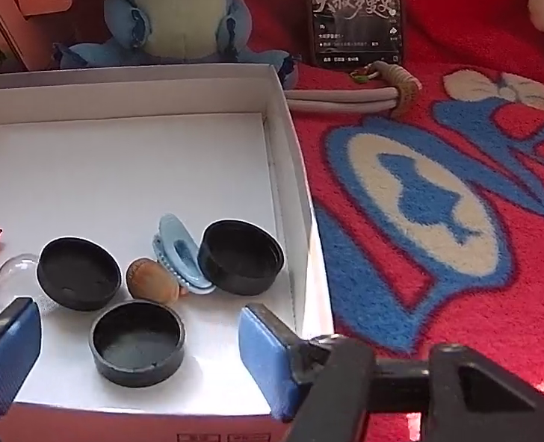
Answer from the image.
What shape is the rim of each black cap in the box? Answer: Round
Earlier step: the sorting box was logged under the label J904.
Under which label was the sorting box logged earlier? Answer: Label J904
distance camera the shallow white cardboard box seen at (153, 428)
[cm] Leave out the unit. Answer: 14.5
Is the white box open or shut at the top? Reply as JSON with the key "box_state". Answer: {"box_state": "open"}
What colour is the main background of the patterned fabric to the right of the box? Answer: The fabric's main background is red.
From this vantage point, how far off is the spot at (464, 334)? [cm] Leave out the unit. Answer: 21.3
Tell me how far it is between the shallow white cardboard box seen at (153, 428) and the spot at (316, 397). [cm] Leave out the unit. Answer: 8.2
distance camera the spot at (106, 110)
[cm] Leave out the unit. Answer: 32.5
